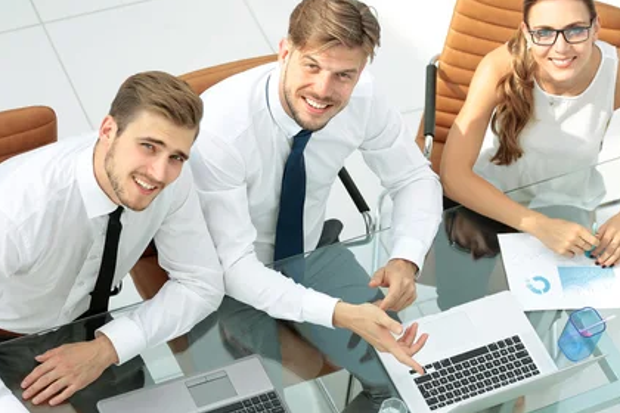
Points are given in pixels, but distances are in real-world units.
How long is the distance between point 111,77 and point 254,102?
161cm

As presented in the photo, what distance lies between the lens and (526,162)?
11.1 feet

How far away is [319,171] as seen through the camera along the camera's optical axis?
3.09 metres

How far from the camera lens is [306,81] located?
2.76 m

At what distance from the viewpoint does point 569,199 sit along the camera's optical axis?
320 cm

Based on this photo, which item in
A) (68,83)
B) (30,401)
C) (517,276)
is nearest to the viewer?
(30,401)

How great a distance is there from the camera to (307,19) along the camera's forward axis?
271 centimetres

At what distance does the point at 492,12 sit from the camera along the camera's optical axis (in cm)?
345

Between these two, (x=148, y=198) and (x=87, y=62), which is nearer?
(x=148, y=198)

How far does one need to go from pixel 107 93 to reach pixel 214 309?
1.74 metres

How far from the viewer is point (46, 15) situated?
4.52 meters

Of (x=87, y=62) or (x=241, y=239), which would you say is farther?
(x=87, y=62)

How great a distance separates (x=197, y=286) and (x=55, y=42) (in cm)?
198

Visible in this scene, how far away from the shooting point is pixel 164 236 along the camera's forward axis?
277 centimetres

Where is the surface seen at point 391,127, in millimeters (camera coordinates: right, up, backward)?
(216, 209, -3156)

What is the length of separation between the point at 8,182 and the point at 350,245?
880mm

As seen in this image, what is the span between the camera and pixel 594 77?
3.23 meters

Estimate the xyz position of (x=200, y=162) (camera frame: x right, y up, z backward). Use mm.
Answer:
(-262, 104, -2848)

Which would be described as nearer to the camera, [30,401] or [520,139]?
[30,401]

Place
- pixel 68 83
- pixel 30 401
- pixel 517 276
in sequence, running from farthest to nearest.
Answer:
pixel 68 83 → pixel 517 276 → pixel 30 401

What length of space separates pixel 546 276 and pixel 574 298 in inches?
3.7

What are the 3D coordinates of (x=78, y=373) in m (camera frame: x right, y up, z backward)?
(-0.49, -0.36, -2.56)

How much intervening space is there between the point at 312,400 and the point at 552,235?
2.62 feet
